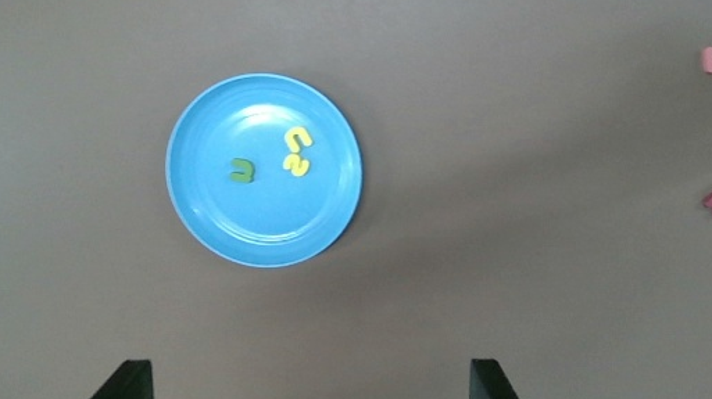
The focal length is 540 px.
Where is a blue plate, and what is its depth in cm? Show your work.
Pixel: (264, 158)
Edge pixels: (167, 170), (361, 170)
Span in pixels = 361 - 167 = 194 px
Real span ≈ 19.7 cm
Depth = focal length · real span / span in pixels = 540 · 19.7 / 194 = 54.8 cm
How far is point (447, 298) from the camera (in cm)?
57.4
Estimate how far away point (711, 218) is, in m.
0.547
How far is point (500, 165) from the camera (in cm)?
54.9
